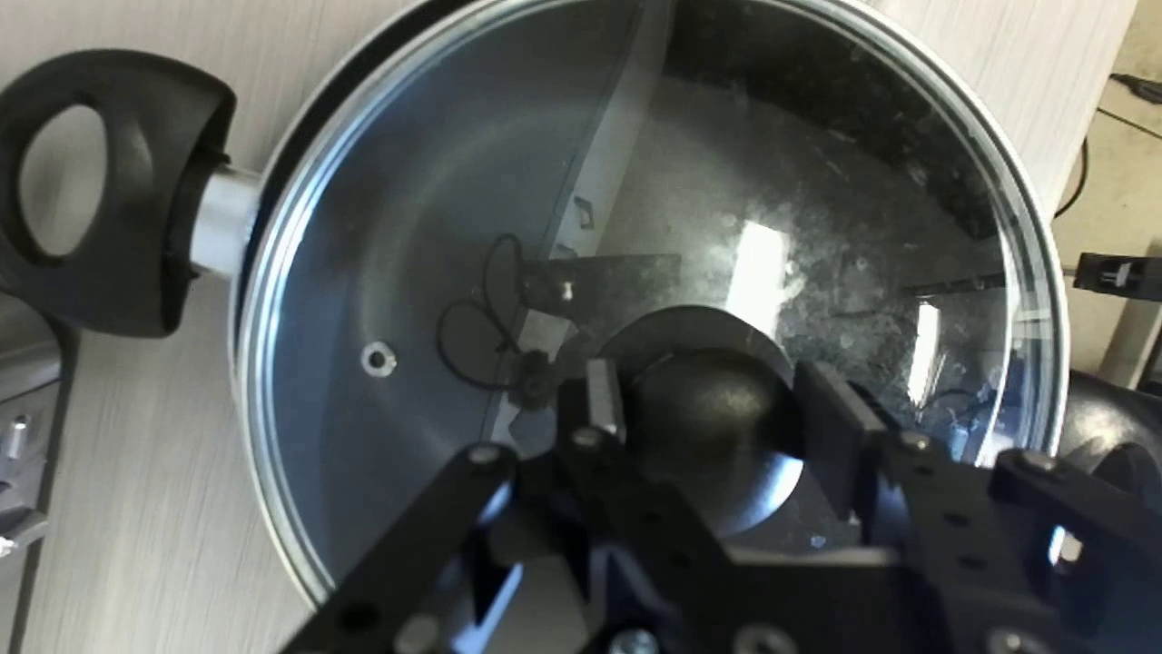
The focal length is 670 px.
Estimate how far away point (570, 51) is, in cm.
19.2
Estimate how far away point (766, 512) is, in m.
0.161
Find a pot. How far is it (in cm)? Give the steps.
Position in the image: (566, 166)
Edges: (139, 336), (1036, 204)
Apparent size = sqrt((1036 - 139)^2 + (336 - 204)^2) = 907 px
Physical size ≈ 28.4 cm
Depth = focal length * physical size / apparent size = 670 * 28.4 / 907 = 21.0 cm
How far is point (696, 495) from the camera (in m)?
0.156
